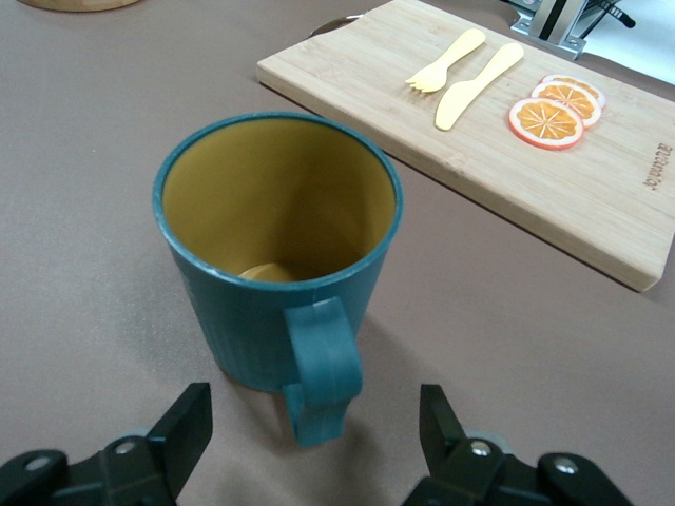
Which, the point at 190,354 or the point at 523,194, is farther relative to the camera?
the point at 523,194

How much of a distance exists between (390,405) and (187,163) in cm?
13.7

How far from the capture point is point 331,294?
0.120 meters

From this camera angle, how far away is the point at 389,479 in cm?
17.2

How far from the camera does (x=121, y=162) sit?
273 millimetres

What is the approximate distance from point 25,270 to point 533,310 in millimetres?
279

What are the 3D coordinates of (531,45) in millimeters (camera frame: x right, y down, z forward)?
(208, -232, 443)

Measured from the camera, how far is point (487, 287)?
240 mm

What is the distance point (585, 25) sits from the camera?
494 mm

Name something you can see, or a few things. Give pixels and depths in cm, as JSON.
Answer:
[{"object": "handle", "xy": [322, 369], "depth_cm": 11.3}]

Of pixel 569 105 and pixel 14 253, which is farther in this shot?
pixel 569 105

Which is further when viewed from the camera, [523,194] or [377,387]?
[523,194]

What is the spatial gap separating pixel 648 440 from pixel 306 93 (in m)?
0.308

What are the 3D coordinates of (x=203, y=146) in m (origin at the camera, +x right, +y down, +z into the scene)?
(-0.050, -0.041, 0.149)

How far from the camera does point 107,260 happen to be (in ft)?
0.736

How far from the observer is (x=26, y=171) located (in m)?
0.259

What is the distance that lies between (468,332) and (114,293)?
0.189 metres

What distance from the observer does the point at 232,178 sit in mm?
169
